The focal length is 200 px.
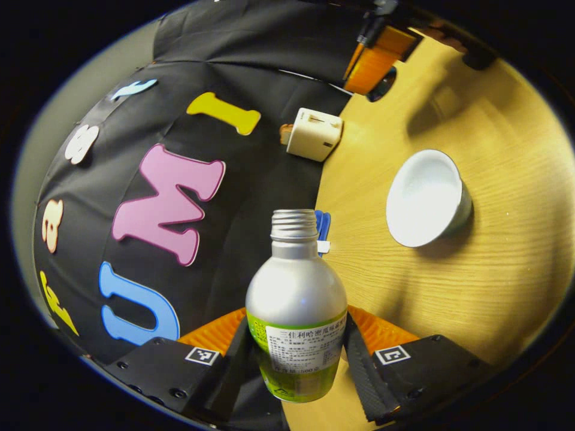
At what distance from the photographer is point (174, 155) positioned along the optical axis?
53.7 cm

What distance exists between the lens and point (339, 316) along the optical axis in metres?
0.089

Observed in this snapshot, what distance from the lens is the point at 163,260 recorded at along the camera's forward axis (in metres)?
0.453

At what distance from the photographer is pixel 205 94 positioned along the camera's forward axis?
542 millimetres

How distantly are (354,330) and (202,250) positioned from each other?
1.640 feet

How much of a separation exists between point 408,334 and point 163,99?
3.186ft

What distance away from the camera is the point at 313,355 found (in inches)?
3.11

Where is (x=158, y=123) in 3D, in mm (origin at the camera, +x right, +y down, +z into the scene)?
(-516, -413, 547)

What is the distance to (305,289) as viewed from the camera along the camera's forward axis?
0.291 ft

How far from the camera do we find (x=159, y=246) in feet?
1.504

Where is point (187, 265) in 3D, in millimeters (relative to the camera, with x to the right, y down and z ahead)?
(-284, 157, 471)

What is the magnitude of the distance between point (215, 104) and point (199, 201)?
0.425m

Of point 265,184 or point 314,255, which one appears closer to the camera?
point 314,255

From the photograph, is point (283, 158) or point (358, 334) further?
point (283, 158)

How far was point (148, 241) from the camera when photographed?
45.1 cm

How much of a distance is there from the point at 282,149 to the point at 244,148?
13.8 centimetres

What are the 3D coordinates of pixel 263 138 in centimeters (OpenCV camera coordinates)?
(-9.0, -31.6, 64.0)

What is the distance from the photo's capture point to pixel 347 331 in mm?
93

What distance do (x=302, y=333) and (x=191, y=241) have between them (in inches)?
19.67

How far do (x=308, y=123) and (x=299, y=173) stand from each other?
21.5 centimetres

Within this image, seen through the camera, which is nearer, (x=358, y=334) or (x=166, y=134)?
(x=358, y=334)
